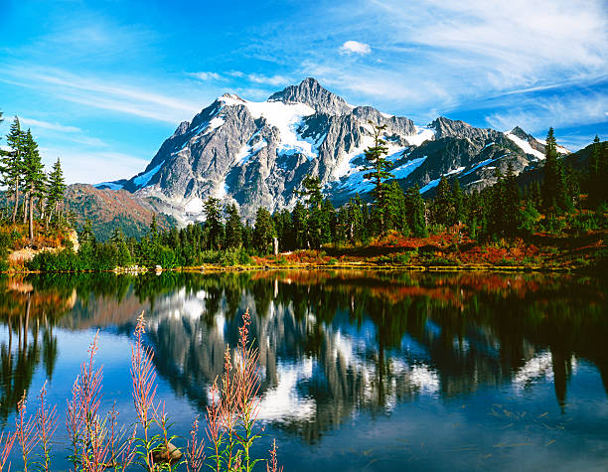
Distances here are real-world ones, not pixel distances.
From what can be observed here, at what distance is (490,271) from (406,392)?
56.4 meters

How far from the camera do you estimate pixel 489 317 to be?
27844 mm

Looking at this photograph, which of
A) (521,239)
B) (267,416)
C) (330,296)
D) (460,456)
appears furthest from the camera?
(521,239)

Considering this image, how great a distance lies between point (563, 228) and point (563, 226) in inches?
21.9

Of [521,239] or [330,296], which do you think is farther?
[521,239]

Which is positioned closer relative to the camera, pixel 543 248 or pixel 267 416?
pixel 267 416

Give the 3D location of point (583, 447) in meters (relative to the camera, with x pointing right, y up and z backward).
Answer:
(7.11, -5.38, -10.98)

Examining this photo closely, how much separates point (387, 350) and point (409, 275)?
41594mm

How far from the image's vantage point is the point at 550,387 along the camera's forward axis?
15.3 meters

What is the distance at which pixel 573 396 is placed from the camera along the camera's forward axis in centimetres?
1438

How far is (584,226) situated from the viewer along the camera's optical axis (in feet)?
228

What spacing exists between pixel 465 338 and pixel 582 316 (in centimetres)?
990

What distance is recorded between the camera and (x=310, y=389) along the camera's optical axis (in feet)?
51.3

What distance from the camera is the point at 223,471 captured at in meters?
9.72

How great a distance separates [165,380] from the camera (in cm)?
1706

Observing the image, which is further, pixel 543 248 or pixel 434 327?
pixel 543 248

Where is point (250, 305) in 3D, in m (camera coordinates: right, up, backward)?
(-4.51, -5.90, -36.62)

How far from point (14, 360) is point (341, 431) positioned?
16.1m

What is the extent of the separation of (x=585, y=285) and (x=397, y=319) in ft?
86.1

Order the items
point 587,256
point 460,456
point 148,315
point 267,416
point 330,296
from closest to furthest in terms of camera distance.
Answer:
1. point 460,456
2. point 267,416
3. point 148,315
4. point 330,296
5. point 587,256

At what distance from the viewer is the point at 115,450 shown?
37.7ft

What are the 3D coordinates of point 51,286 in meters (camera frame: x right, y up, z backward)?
(-31.63, -6.34, -54.00)

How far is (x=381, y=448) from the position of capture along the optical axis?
11039 mm
